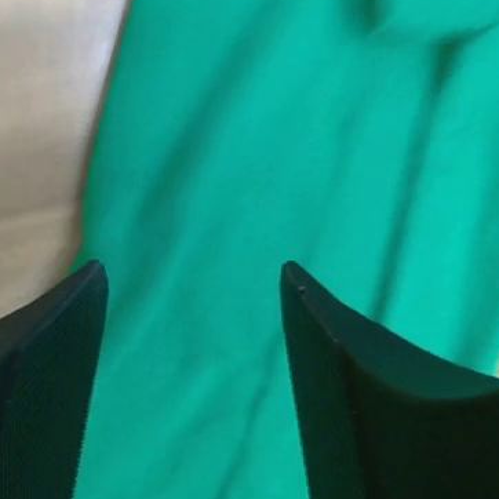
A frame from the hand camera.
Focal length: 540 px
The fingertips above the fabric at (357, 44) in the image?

no

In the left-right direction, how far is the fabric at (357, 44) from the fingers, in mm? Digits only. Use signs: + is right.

69

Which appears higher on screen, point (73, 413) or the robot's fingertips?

the robot's fingertips

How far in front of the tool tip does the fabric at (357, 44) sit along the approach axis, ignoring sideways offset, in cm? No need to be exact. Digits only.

12

